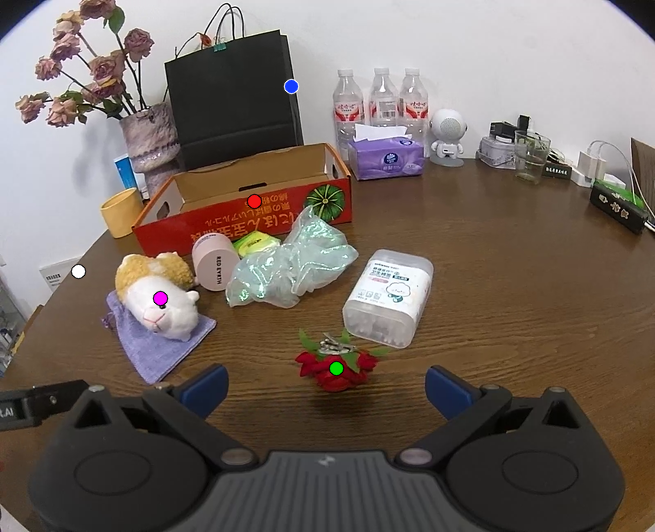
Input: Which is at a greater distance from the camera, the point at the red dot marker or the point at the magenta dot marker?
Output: The point at the red dot marker.
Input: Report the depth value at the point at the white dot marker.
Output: The depth is 46.7 cm.
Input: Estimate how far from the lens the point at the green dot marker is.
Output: It's 21.5 cm away.
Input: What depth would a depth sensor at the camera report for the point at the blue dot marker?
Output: Estimated at 52.0 cm.
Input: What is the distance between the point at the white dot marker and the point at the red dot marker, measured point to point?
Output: It comes to 42.4 cm.
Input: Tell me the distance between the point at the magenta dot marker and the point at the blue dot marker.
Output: Around 51.5 cm, point to point.
